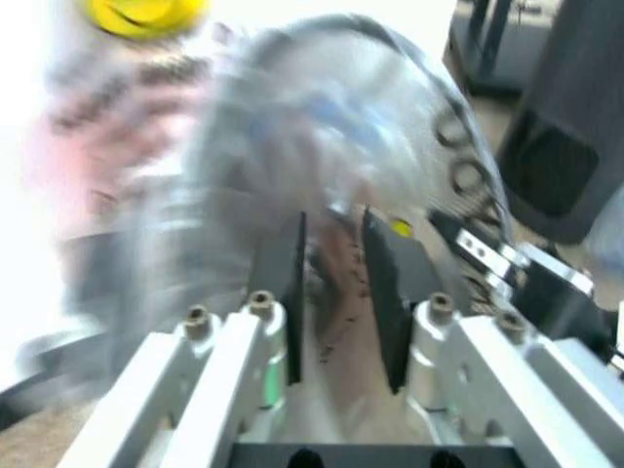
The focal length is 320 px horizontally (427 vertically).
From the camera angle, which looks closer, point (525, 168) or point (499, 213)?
point (499, 213)

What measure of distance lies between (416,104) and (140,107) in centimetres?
26.0

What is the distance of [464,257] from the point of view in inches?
9.35

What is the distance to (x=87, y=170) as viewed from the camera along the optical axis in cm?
27.9

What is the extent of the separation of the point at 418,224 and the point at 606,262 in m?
0.56

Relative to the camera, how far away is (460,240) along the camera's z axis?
0.24m

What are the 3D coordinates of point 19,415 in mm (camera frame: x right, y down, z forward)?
(-387, 179, 418)

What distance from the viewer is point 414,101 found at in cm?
22.1

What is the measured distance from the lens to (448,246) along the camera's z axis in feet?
0.81

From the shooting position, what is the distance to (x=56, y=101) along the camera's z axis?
246 millimetres

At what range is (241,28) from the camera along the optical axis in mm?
315

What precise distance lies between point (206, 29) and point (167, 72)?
0.05m

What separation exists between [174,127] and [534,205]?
67.9cm

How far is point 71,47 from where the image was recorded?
0.812 ft

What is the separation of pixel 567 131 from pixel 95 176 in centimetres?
72.1

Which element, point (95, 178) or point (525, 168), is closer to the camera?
point (95, 178)

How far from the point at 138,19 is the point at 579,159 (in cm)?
69.9

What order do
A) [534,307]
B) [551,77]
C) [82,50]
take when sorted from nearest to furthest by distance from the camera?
[534,307]
[82,50]
[551,77]

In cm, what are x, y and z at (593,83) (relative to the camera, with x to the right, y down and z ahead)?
(46.4, -18.8, 51.8)

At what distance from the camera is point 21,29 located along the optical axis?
0.723 ft

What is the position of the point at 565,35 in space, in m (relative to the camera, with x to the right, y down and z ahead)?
(0.429, -0.252, 0.530)

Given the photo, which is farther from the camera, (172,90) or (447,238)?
(172,90)

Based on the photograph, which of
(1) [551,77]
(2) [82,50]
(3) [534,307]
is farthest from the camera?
(1) [551,77]
